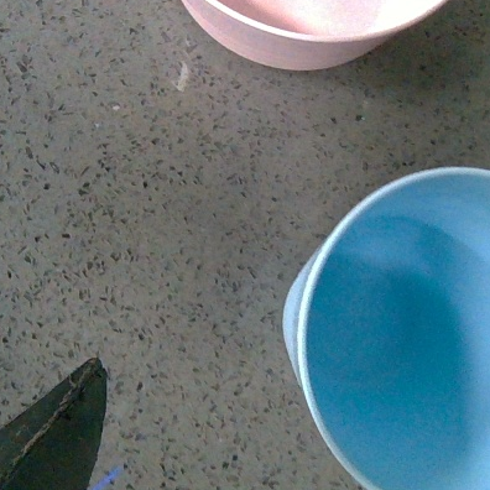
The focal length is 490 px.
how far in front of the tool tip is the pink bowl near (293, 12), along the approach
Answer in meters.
0.138 meters
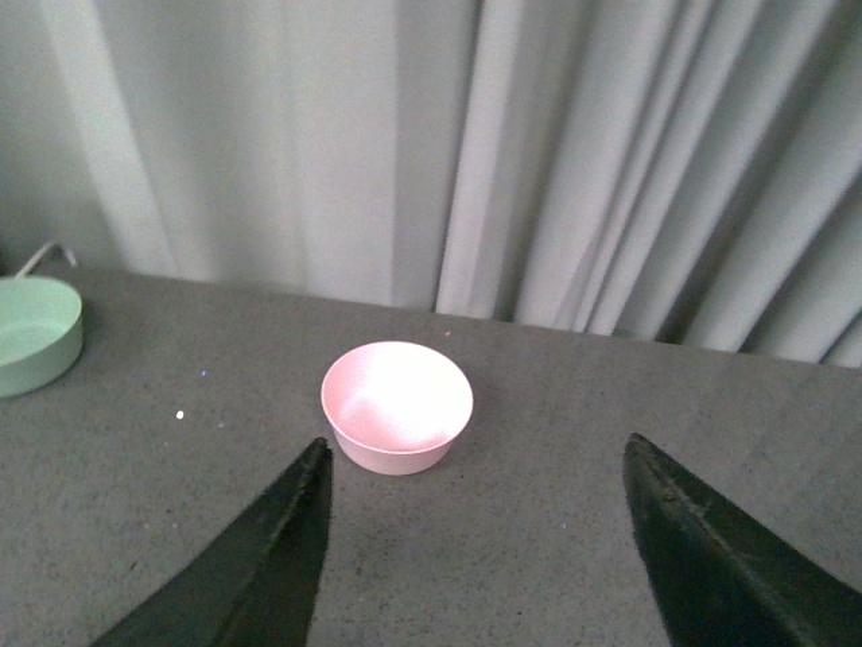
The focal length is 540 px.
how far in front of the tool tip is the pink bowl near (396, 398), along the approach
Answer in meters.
0.312 meters
